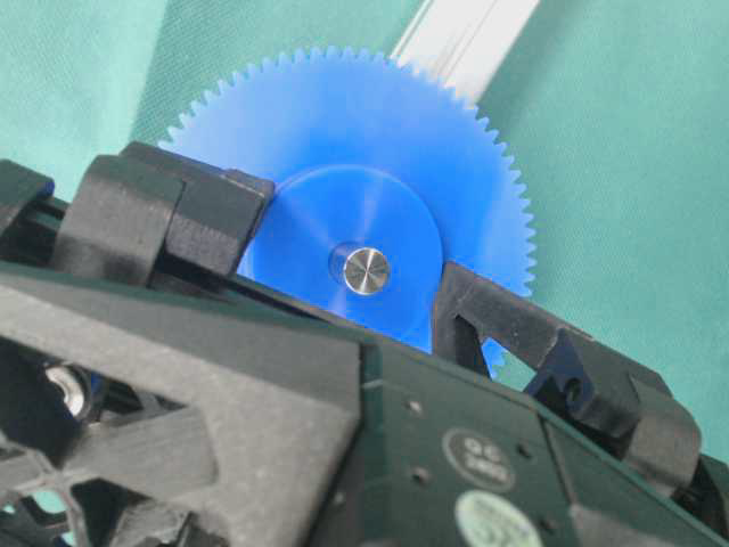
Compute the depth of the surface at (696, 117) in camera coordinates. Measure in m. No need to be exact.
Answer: 0.27 meters
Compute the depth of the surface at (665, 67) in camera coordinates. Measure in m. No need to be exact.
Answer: 0.27 meters
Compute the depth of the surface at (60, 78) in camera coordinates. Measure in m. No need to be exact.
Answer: 0.26 meters
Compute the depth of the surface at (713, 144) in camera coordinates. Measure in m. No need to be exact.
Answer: 0.28 meters
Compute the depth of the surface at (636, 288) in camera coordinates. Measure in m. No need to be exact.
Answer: 0.28 meters
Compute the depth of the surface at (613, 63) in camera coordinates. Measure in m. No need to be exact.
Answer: 0.27 meters
